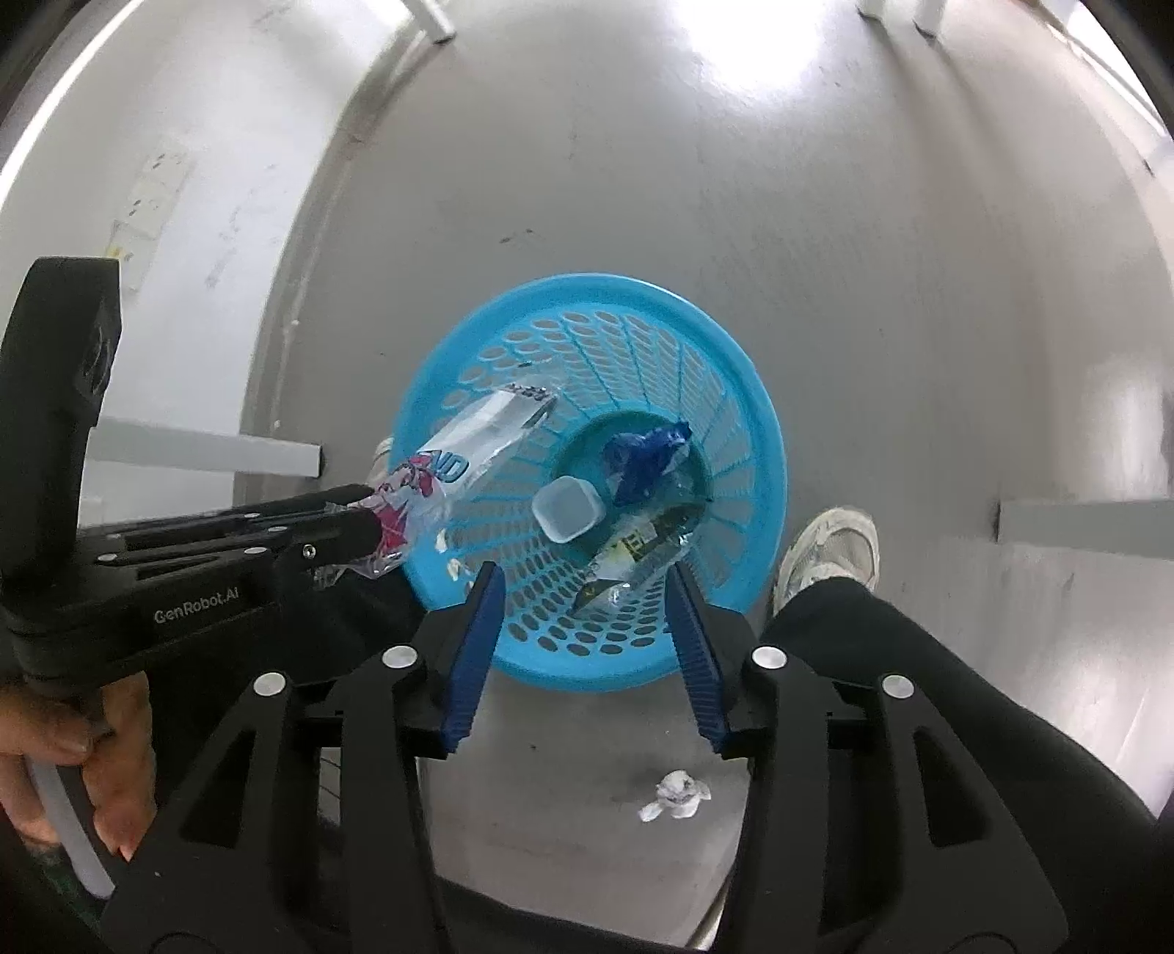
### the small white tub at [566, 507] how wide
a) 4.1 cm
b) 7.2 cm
b

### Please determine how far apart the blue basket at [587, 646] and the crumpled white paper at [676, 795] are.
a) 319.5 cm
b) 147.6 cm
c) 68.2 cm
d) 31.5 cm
d

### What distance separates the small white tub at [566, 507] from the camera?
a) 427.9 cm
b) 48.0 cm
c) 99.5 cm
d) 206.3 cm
b

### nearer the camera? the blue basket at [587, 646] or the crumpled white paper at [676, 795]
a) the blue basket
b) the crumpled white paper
a

